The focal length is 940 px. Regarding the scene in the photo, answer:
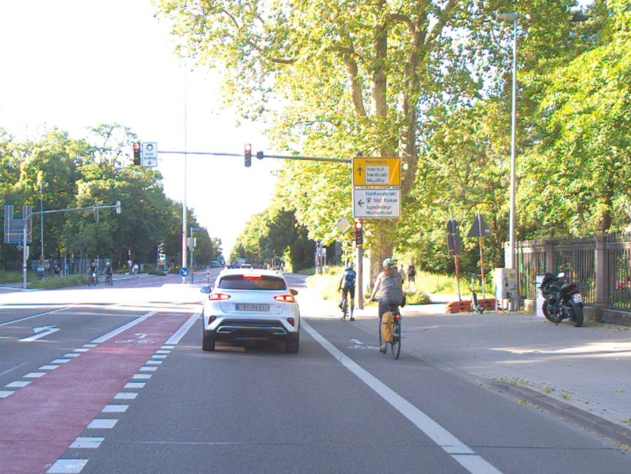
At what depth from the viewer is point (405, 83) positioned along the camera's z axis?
124ft

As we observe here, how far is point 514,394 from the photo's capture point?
40.0ft

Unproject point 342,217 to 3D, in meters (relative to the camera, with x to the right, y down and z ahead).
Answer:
(0.99, -0.67, 35.11)

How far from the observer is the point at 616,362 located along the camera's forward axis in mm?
15014

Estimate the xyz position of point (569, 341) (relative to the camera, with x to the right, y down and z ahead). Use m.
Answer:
(4.88, 1.91, 18.46)

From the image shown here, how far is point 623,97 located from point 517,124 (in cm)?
1835

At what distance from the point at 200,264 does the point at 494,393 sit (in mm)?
49511

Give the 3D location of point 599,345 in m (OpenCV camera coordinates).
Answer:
(5.18, 1.89, 17.53)

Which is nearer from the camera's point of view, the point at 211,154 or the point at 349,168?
the point at 211,154

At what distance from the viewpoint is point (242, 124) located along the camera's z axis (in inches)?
1475

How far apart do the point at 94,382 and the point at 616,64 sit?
12.4m

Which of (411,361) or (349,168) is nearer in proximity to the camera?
(411,361)

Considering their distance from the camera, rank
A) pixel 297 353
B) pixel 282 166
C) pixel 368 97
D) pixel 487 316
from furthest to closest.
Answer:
pixel 368 97 → pixel 282 166 → pixel 487 316 → pixel 297 353

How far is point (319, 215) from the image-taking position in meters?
36.7

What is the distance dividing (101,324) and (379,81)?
62.4ft

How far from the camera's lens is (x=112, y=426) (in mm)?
8946

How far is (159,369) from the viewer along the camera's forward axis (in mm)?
13884

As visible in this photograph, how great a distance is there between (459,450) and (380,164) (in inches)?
1088

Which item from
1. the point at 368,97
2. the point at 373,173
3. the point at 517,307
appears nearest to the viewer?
the point at 517,307

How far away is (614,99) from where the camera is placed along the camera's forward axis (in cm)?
1955

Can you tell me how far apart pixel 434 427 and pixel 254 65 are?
3101 centimetres

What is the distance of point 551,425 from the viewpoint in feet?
32.0

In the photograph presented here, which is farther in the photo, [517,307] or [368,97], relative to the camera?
[368,97]
